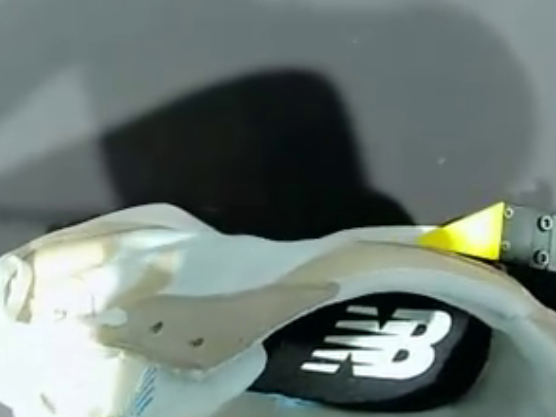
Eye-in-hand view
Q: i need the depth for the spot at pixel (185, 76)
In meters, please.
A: Looking through the camera, the spot at pixel (185, 76) is about 0.201 m away.
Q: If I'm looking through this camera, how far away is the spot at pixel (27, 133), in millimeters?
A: The distance from the camera to the spot at pixel (27, 133) is 210 mm.
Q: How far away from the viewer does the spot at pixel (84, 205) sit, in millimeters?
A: The distance from the camera to the spot at pixel (84, 205) is 205 mm.
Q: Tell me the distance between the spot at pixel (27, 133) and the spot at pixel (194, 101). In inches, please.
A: A straight line from the spot at pixel (27, 133) to the spot at pixel (194, 101) would be 4.3 in long.
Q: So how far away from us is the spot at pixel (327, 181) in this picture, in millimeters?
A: The z-distance from the camera to the spot at pixel (327, 181) is 194 mm.
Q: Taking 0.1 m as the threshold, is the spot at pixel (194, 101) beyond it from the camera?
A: yes
